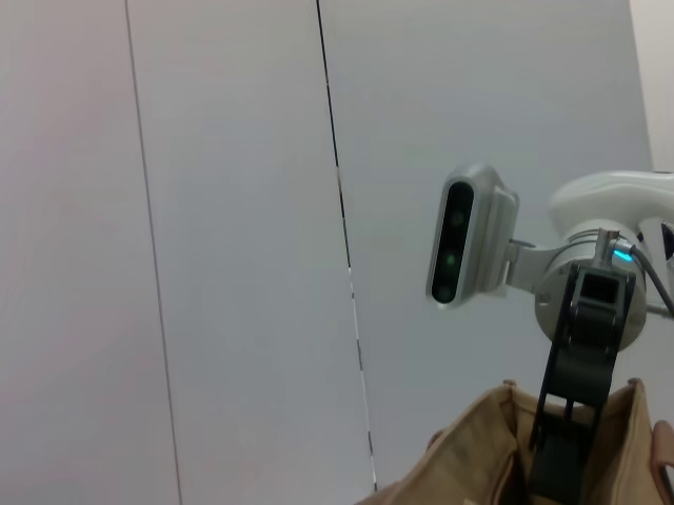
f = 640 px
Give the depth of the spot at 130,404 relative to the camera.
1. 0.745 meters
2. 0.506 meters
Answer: 2
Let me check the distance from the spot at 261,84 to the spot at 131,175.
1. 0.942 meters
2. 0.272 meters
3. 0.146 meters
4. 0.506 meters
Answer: 2
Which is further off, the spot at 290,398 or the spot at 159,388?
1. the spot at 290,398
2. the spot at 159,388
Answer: 1
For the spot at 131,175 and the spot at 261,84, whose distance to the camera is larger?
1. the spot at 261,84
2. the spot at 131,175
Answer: 1
